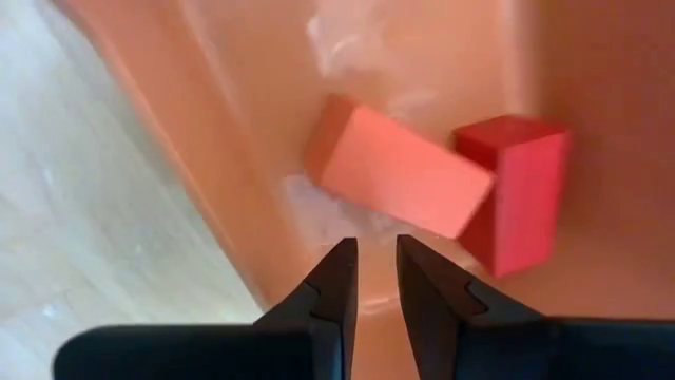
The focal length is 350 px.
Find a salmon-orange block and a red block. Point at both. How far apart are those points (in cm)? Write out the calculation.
Salmon-orange block: pixel (375, 165), depth ~ 11.0 cm
Red block: pixel (517, 146), depth ~ 12.8 cm
Difference across the image ~ 5.6 cm
Depth difference = 12.8 - 11.0 = 1.8 cm
Distance = sqrt(difference across the image**2 + depth difference**2) = sqrt(5.6**2 + 1.8**2) = 5.9 cm
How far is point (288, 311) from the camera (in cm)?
6.1
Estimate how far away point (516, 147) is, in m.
0.13
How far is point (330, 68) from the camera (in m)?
0.12
